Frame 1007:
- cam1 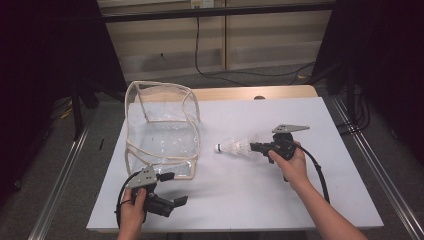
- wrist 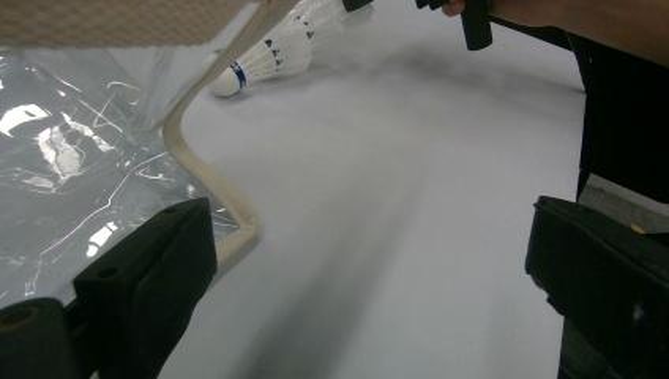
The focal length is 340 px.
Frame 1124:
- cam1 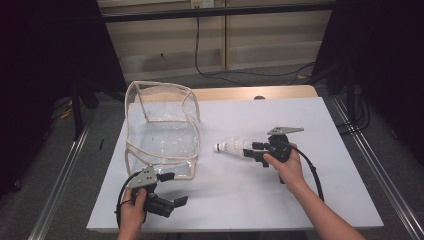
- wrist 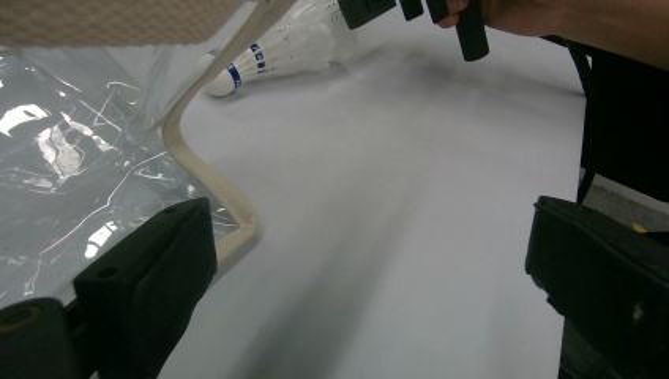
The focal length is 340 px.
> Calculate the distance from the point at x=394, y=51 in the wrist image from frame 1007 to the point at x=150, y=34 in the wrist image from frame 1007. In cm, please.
That's roughly 34.5 centimeters.
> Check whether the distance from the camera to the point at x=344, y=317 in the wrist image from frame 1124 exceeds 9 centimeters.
yes
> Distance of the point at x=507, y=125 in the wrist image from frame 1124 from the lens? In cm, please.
30.2 centimeters.
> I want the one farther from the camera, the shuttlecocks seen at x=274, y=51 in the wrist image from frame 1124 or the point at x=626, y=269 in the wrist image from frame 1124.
Probably the shuttlecocks seen at x=274, y=51 in the wrist image from frame 1124.
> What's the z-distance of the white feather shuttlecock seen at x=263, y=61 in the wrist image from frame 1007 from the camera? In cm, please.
It's 26.3 centimeters away.
